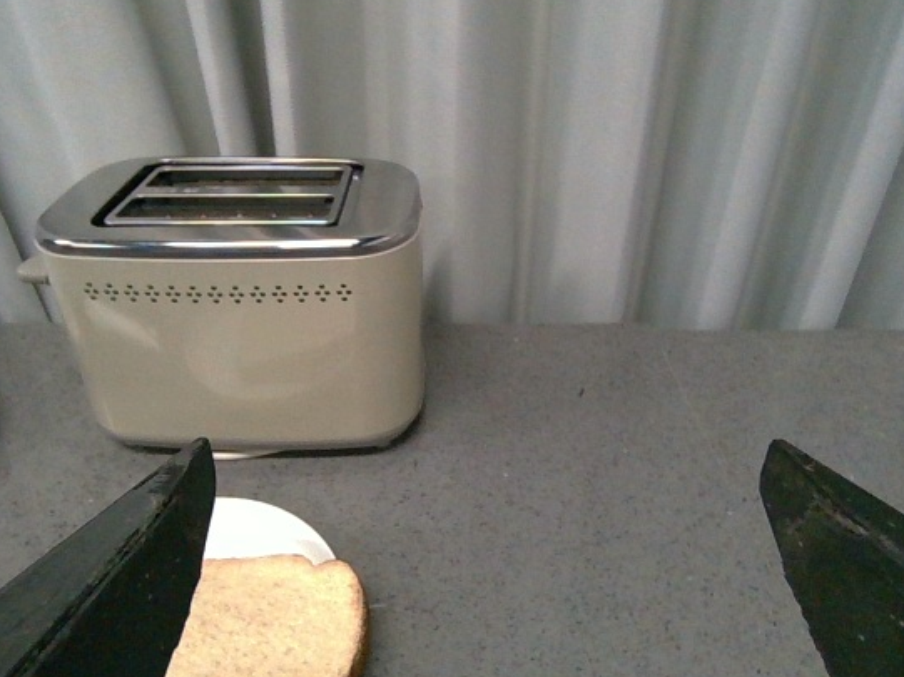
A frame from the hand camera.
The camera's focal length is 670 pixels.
1. wrist cam says up or down from the gripper's centerline for the plate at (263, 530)? Answer in a sentence.
It has to go down to point at the plate.
2. How far left or right of the fingertips is the toaster? Tell me briefly.
5 inches to the left, roughly.
3. You're looking through the wrist camera. How would you move to aim straight at the bread? Answer in a sentence.
Correction is 4 inches to the left and 10 inches down.
4. Side offset from my fingertips to the plate? Tell me briefly.
4 inches to the left, approximately.
5. With 20 inches more along my pointing direction, would I still be short of the toaster?
Nope.
6. how far in front of the tool tip is the plate, along the approach
Tell me briefly.
Close to 9 inches.
7. How much more must the gripper move forward for its fingers to be level with the bread? Answer in a sentence.
It's 6 inches.
